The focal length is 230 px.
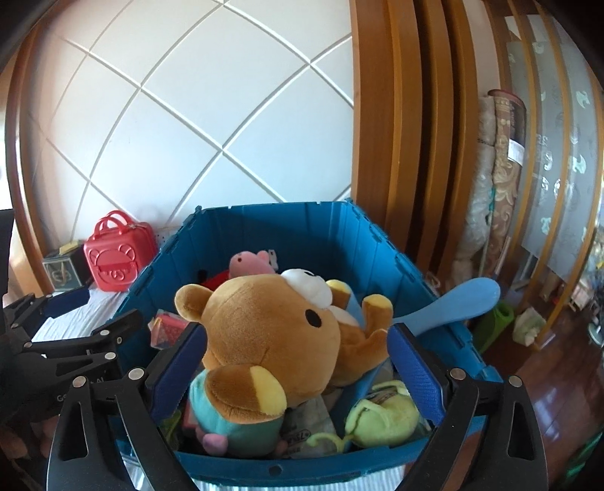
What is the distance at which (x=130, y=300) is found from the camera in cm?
24.0

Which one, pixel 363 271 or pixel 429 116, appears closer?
pixel 363 271

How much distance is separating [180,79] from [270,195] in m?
0.54

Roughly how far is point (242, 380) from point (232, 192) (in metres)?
0.74

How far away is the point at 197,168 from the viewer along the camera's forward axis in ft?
2.30

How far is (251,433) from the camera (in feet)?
0.48

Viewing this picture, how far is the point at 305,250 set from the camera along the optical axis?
0.64m

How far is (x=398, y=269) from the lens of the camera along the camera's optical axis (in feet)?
1.04

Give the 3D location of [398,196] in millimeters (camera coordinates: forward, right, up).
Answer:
(684, 328, 196)

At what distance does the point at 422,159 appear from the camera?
0.64 meters

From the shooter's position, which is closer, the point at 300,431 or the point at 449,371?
the point at 449,371

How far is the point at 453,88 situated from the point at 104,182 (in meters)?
1.34

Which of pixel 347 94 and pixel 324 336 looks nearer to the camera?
pixel 324 336

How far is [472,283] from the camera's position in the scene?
206 mm

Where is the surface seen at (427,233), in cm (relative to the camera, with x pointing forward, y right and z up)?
(76.6, 48.2, 8.8)

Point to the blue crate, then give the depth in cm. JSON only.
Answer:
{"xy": [302, 234], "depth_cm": 62.1}

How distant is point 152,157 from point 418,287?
860 millimetres

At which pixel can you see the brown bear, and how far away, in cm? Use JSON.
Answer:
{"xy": [272, 332], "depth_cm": 13.5}

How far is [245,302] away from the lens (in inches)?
5.72
